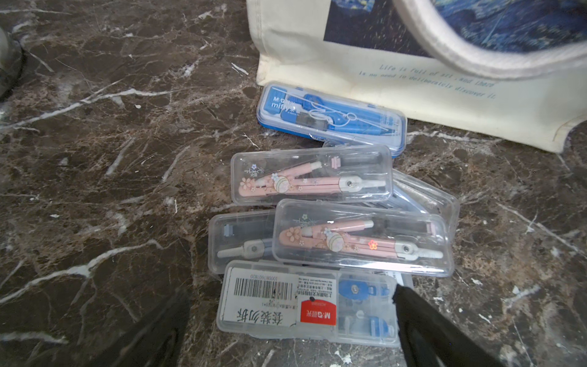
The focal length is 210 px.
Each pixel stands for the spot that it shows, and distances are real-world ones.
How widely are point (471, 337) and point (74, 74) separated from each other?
1.522ft

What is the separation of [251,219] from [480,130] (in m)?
0.270

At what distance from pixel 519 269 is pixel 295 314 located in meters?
0.217

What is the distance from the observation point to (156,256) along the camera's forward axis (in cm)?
17.6

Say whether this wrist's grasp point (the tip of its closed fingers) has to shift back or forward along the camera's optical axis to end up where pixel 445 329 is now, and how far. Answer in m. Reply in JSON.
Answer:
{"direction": "back", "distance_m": 0.028}

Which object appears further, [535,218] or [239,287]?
[535,218]

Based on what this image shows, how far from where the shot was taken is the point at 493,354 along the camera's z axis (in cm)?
16.8

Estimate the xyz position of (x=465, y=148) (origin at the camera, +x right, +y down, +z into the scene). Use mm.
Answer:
(196, -37, 231)

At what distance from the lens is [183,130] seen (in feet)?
0.710

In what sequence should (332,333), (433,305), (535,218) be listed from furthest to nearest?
(535,218) > (433,305) > (332,333)

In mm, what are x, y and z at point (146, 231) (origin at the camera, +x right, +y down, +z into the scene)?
(-128, 40, 182)

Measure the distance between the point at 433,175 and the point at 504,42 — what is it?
0.374 ft

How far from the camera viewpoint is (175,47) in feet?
0.828

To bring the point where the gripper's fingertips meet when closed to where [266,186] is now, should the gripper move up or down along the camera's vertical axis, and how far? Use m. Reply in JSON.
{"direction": "up", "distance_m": 0.048}

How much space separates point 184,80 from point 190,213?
14.8 cm

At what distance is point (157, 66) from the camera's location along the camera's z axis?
24.1 centimetres

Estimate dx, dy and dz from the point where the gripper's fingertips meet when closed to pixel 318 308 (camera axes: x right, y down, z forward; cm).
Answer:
(1.8, 2.9, 4.4)

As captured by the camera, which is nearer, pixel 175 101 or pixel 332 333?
pixel 332 333

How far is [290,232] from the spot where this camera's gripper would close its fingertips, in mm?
63

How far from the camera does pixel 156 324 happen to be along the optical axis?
2.88 inches

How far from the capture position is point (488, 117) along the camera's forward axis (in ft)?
0.744

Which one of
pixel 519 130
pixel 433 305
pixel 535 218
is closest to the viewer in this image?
pixel 433 305

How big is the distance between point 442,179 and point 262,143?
0.194m

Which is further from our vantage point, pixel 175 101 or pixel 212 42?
pixel 212 42

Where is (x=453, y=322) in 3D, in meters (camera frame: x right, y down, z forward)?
(0.138, 0.111, 0.174)

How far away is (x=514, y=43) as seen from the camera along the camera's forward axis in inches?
6.61

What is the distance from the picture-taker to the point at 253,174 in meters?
0.179
